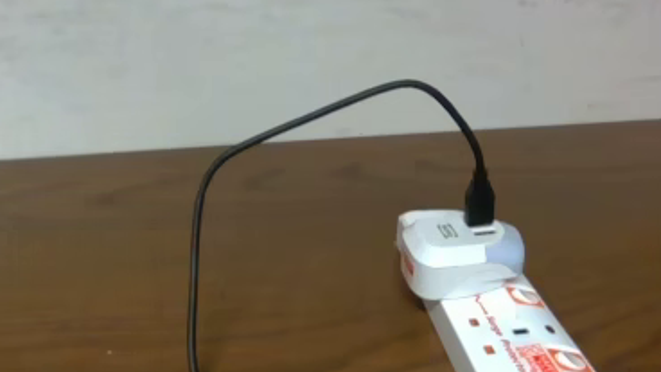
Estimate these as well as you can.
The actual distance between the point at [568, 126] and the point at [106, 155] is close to 50.2 centimetres.
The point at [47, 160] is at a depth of 59.7 centimetres.
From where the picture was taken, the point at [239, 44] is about 57.7 centimetres away.
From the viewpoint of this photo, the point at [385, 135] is 64.6 centimetres away.
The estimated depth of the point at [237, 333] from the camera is 35.9 centimetres.
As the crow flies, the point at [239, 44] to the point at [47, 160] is 23.9 centimetres.
